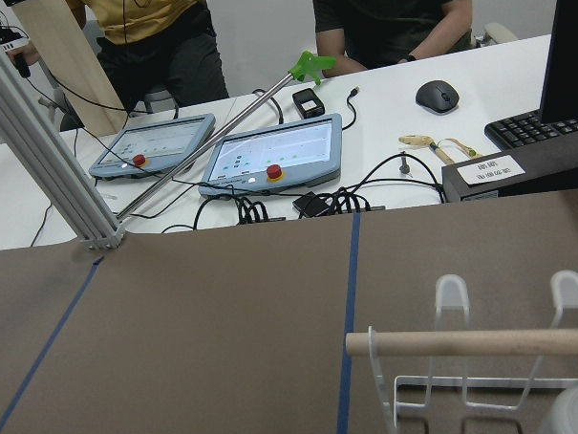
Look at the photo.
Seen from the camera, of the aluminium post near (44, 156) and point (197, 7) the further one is point (197, 7).
